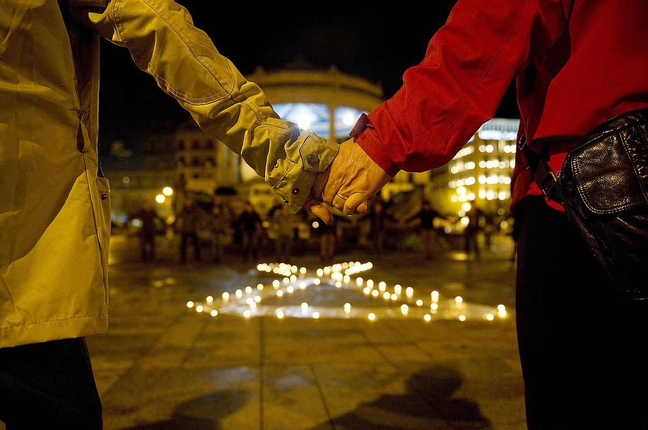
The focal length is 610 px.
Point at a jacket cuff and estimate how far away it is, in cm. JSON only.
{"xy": [305, 168], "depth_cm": 106.5}
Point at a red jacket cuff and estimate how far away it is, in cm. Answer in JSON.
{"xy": [372, 145], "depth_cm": 103.3}
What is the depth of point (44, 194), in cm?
101.7
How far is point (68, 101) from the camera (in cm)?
104.0
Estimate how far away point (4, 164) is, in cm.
99.3
